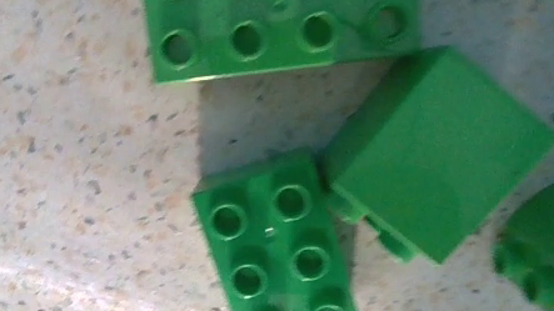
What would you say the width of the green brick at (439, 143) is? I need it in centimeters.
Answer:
4.0
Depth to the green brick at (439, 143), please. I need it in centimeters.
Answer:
10.5
